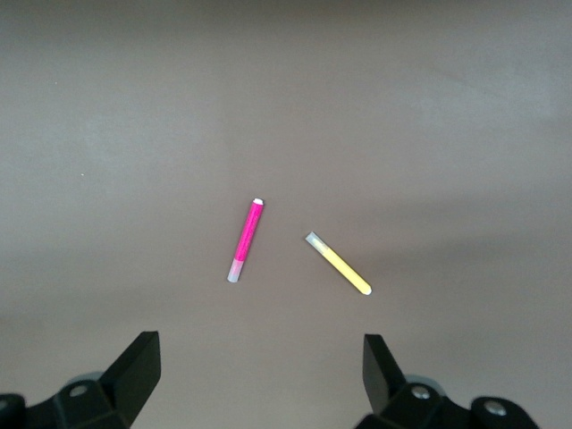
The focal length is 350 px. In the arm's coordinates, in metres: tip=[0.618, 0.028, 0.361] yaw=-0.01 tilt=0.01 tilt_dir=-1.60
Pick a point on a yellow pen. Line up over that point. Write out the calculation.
Yellow pen: at (313, 239)
Where the gripper would land: (278, 225)
Offset right in the image: about 0.052 m
Offset up in the image: about -0.021 m
Image right, in the arm's axes = (cos(yaw), sin(yaw)) = (cos(-0.01), sin(-0.01)) = (1.000, -0.010)
Image up, in the arm's axes = (-sin(yaw), cos(yaw)) = (0.010, 1.000)
Move = offset right * image right + offset up * image up = 0.052 * (1.000, -0.010) + (-0.021) * (0.010, 1.000) = (0.052, -0.022) m
Target = tip + move = (0.618, 0.028) + (0.052, -0.022) = (0.670, 0.006) m
Distance to move = sqrt(0.052^2 + (-0.022)^2) = 0.056 m
Lined up before moving (within 0.02 m)? 0.056 >= 0.02, so no
